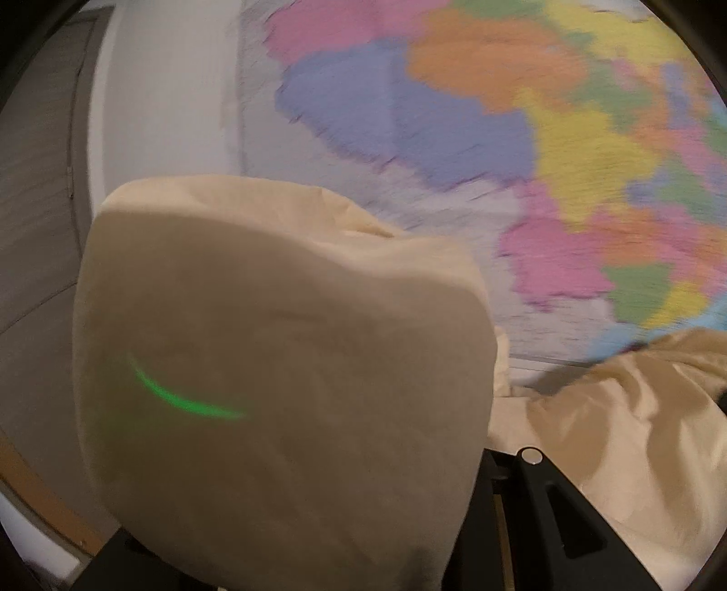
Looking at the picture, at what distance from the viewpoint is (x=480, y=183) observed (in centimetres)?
22.9

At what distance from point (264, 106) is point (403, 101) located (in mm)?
180

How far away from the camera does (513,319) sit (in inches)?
10.86

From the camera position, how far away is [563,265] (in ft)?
0.740

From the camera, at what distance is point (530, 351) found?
280mm

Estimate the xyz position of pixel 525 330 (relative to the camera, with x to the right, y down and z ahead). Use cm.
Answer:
(18.0, 2.5, 27.4)

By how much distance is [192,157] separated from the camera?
35.0cm

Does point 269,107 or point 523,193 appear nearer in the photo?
point 523,193

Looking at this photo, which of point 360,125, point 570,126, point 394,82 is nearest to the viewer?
point 570,126

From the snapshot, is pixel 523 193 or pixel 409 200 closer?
pixel 523 193

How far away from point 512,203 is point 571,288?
0.110 metres

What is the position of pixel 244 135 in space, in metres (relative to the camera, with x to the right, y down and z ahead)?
(-0.163, -0.234, 0.298)

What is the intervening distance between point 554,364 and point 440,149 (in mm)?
273

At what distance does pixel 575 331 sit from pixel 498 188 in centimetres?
17.8

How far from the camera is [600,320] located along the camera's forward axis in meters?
0.225

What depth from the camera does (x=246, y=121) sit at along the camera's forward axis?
28.4 centimetres

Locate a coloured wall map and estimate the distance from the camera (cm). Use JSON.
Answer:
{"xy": [455, 137], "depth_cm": 21.0}

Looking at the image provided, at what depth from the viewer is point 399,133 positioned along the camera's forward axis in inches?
9.12

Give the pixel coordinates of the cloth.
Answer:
[636,409]
